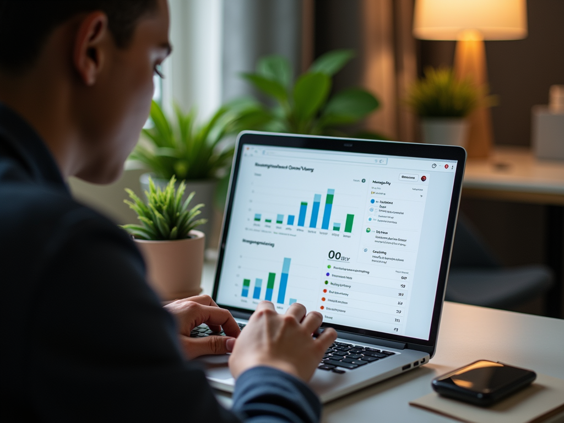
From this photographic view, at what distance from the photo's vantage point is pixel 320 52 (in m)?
2.73

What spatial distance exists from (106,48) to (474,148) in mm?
2357

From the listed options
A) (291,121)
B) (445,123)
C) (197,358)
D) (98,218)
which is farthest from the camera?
(445,123)

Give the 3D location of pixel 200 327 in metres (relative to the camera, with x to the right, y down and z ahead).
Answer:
(-0.12, 0.16, 0.93)

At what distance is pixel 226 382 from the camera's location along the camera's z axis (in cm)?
75

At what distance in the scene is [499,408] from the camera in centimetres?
70

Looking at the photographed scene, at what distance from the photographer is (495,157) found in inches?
112

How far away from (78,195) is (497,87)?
2072mm

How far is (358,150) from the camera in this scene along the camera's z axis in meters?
0.95

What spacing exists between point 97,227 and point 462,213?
2.91m

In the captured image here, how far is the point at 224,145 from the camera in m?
2.23

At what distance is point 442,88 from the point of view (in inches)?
102

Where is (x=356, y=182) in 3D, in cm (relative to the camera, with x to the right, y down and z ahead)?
(11, -4, 94)

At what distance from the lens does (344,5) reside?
2.59m

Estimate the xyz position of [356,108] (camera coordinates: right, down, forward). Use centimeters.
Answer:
(23, -32, 208)

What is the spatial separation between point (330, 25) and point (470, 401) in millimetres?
2175

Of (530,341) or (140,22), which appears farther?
(530,341)

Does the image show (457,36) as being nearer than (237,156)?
No

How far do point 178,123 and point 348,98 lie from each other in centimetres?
57

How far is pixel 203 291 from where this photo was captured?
119cm

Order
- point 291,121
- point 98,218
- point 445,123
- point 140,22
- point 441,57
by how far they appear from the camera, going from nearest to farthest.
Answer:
1. point 98,218
2. point 140,22
3. point 291,121
4. point 445,123
5. point 441,57

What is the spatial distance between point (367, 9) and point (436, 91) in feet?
1.38

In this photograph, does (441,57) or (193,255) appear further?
(441,57)
